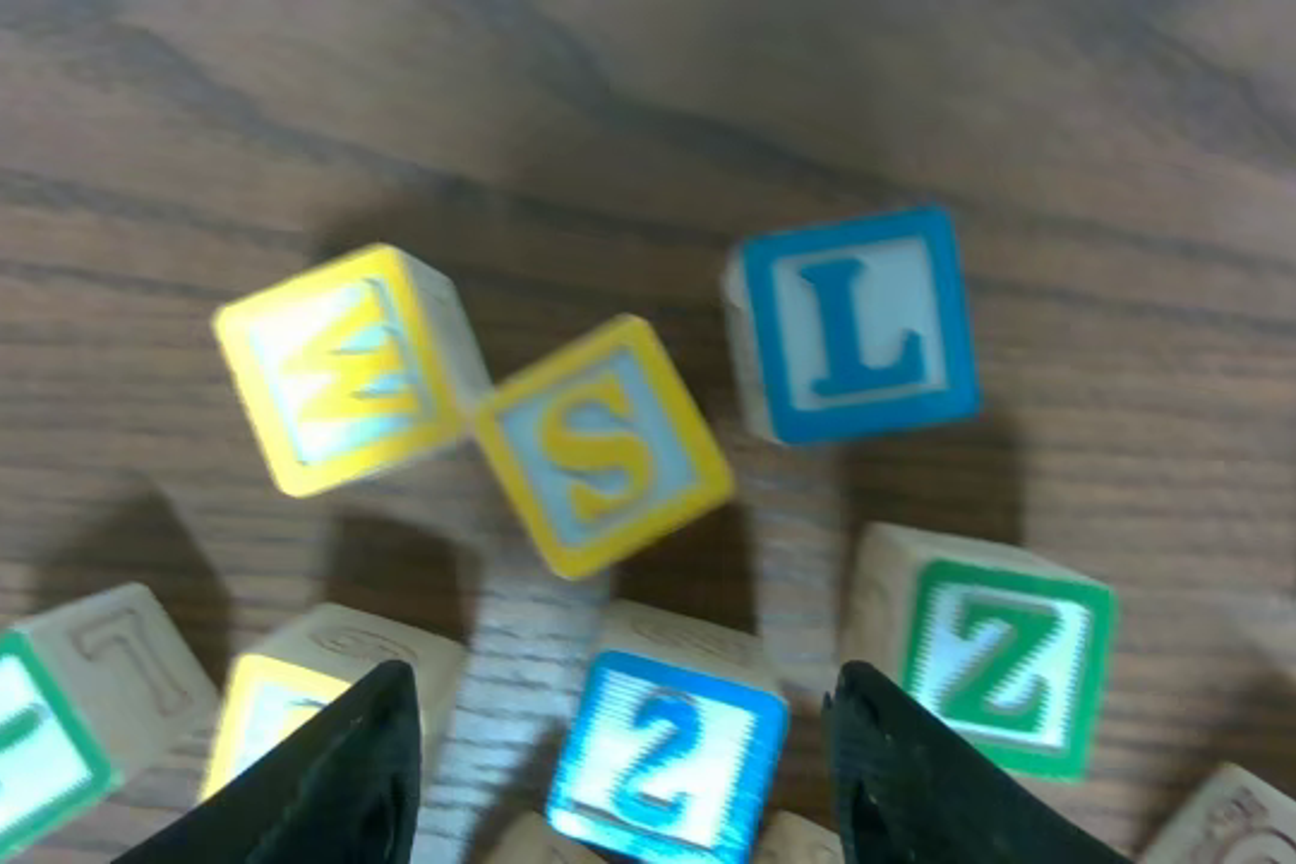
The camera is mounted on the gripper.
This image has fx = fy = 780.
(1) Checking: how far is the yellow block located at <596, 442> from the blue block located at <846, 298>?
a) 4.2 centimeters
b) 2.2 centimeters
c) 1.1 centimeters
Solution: a
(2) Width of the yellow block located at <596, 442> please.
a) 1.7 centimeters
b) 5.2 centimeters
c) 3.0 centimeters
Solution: c
